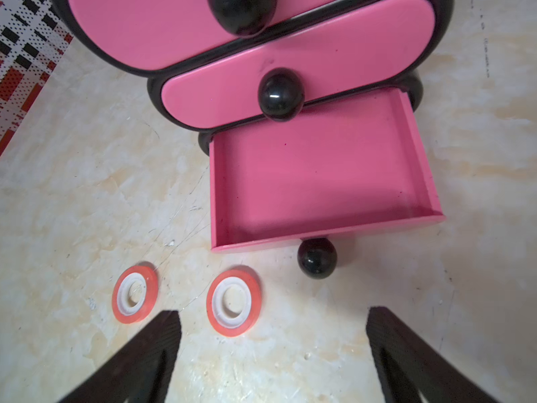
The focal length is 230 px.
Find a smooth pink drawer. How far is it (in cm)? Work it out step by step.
Pixel: (359, 48)
Opposite edges: (174, 117), (434, 20)
Span in the image = √((434 - 174)² + (117 - 20)²) = 278 px
Physical span ≈ 17.7 cm
Distance from the camera = focal length · physical span / span in the image = 230 · 17.7 / 278 = 14.6 cm
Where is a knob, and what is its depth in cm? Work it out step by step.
Pixel: (280, 93)
Opposite edges: (258, 94), (304, 94)
Span in the image = 304 - 258 = 46 px
Physical span ≈ 2.9 cm
Distance from the camera = focal length · physical span / span in the image = 230 · 2.9 / 46 = 14.5 cm
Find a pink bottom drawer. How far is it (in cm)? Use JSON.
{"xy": [330, 172], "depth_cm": 20.9}
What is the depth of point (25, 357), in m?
0.270
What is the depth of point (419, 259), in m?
0.178
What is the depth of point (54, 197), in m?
0.352
